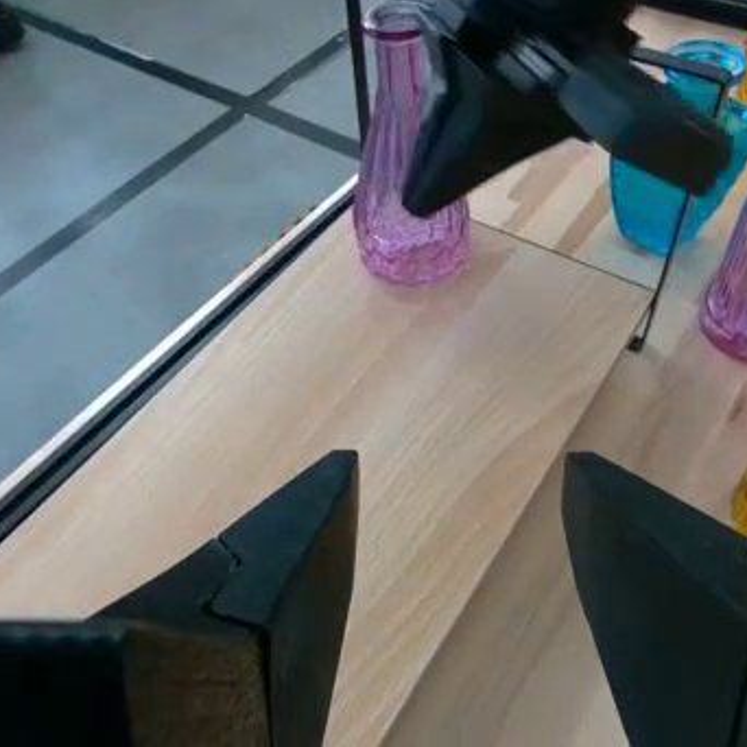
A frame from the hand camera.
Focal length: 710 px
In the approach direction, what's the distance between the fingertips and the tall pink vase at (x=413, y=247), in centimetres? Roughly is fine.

31 centimetres

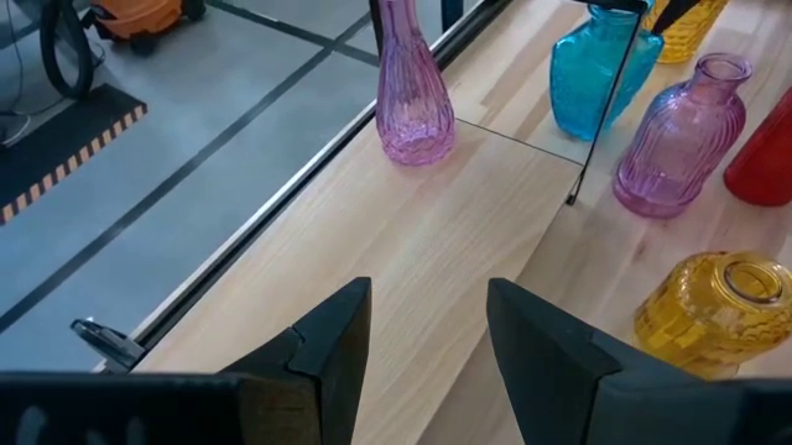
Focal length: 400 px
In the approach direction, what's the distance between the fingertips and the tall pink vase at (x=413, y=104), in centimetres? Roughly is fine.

23 centimetres

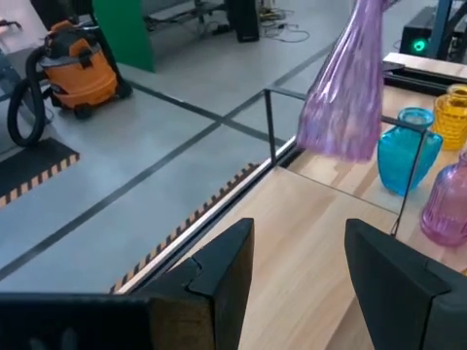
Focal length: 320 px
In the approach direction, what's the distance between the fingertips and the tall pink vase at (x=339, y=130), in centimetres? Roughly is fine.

17 centimetres

